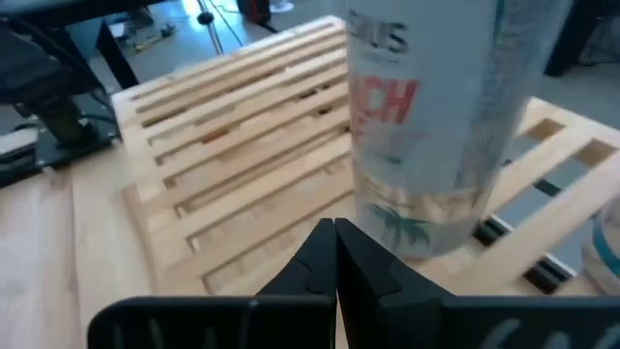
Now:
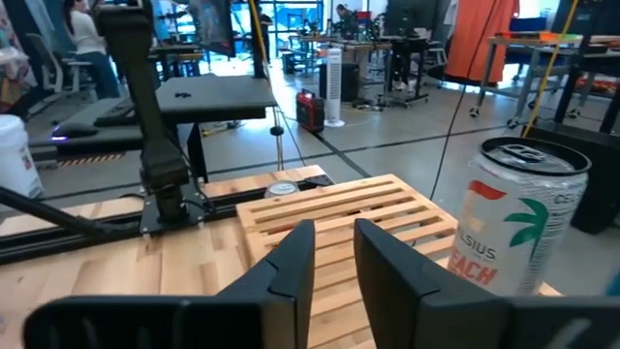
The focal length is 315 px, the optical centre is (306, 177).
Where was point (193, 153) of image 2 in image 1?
[117, 68]
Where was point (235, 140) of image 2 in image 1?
[175, 49]
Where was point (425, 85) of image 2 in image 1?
out of view
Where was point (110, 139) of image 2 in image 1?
out of view
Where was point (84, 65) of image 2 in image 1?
out of view
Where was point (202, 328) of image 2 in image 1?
on the gripper
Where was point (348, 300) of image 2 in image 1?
[265, 189]
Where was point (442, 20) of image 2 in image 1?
out of view
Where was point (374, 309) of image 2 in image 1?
on the gripper
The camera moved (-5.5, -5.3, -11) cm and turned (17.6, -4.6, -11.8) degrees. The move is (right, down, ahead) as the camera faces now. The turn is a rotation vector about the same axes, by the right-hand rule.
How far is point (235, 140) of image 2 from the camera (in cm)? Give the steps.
Same point in image 1: (175, 49)
Lens distortion: small
With the camera's turn undone = (175, 49) rotated by (-17.6, 4.6, 11.8) degrees = (229, 135)
Parallax in x = 229 − 235 = -6 px, too small to triangulate
Depth by eye ≈ 358.6 cm
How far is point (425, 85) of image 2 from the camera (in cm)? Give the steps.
Same point in image 1: out of view, so can't triangulate
Depth by eye ≈ 593.2 cm
